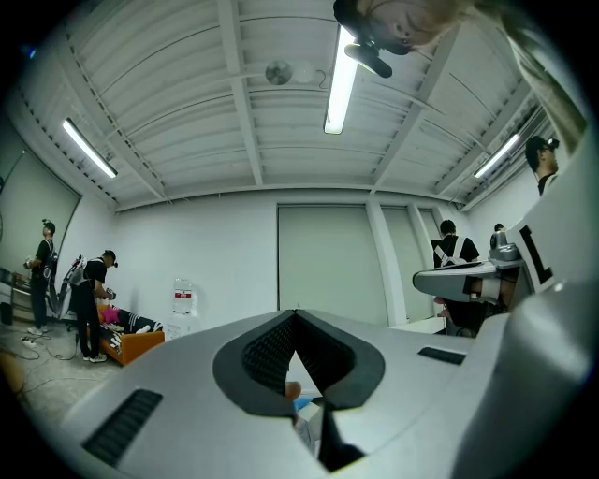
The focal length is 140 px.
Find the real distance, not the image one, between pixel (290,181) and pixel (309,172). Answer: 1.1 feet
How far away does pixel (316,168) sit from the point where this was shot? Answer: 6.6 feet
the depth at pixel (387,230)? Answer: 6.8 feet
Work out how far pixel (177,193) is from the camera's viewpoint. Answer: 6.3 feet
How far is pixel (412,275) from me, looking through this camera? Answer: 6.4 feet
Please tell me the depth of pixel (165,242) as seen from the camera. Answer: 5.8 feet
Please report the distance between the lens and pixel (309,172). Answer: 6.8 feet
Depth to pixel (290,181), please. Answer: 6.8 feet
